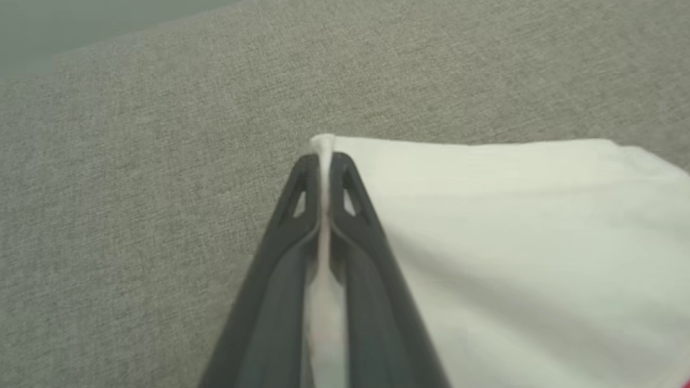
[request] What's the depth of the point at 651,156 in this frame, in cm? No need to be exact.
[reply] 15
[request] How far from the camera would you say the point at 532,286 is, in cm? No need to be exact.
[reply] 13
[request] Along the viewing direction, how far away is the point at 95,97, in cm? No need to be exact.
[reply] 18
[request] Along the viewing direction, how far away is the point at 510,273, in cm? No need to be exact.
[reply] 13
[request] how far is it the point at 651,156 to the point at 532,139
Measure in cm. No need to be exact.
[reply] 4
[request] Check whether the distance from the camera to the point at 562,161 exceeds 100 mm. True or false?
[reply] True.
